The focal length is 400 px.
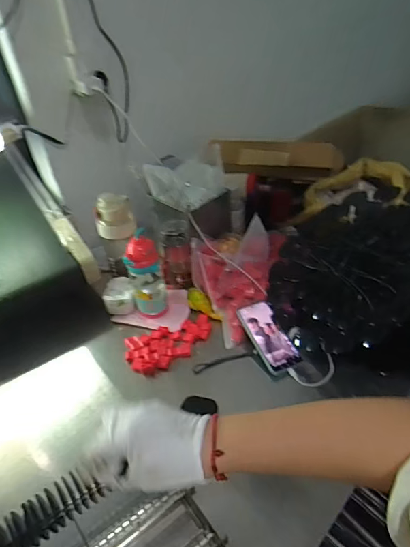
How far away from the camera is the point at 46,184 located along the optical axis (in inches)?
42.82

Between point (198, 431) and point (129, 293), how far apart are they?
60.6 centimetres

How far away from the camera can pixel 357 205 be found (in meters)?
0.86

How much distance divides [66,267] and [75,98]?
0.42 meters

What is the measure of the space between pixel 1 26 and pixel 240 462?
37.32 inches

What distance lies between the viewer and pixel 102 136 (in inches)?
41.36

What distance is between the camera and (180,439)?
1.203ft

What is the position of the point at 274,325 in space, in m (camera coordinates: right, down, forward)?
(0.146, 0.110, 0.836)

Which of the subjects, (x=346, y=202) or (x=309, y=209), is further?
(x=309, y=209)

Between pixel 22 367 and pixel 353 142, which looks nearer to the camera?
pixel 22 367

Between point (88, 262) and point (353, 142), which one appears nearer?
point (88, 262)

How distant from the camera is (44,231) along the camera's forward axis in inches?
39.53

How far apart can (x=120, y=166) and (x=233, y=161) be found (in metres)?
0.32

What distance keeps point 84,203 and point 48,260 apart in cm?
22.6

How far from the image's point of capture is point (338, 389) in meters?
0.82

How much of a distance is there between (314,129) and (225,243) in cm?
114.0

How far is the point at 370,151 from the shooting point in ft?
6.07

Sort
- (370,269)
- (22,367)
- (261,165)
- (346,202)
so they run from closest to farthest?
(370,269), (346,202), (22,367), (261,165)

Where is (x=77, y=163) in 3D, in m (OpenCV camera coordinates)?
(-0.337, -0.290, 1.046)

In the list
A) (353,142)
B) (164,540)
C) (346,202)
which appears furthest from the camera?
(353,142)

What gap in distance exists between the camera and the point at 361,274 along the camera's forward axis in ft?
2.61

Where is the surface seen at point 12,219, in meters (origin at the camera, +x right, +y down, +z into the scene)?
(-0.505, -0.142, 1.039)

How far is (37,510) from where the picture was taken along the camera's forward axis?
1.811ft
